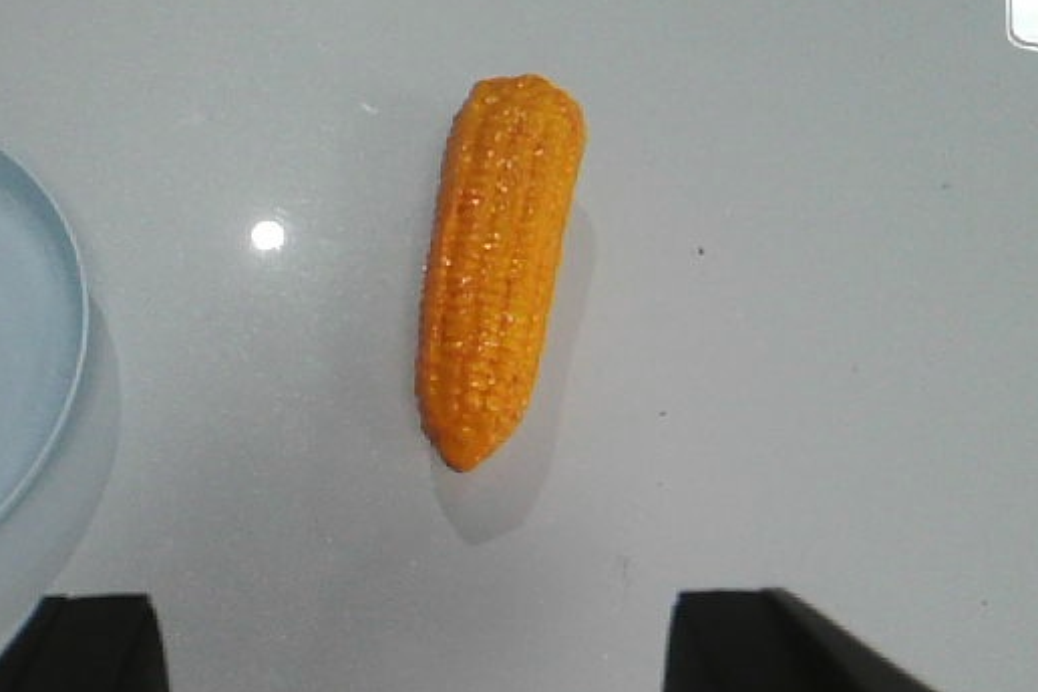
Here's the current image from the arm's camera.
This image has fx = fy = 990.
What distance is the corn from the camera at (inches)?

The camera is separated from the corn by 12.7 in.

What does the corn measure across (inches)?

The real-world width of the corn is close to 1.6 in.

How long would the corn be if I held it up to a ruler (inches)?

The longest measurement of the corn is around 5.3 in.

